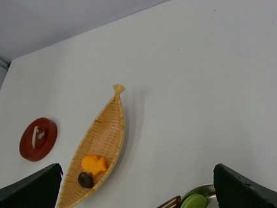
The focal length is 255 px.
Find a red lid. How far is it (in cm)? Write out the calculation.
Position in the image: (37, 139)
Opposite edges: (28, 159), (48, 119)
Size in pixels = sqrt((48 - 28)^2 + (159 - 119)^2) = 45 px
Actual size: about 10.9 cm
Depth = focal length * actual size / size in pixels = 255 * 10.9 / 45 = 61.8 cm
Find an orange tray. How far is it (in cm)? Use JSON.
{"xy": [106, 127], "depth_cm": 52.4}
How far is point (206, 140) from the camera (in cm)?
42.4
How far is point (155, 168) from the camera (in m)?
0.450
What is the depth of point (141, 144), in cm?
48.8
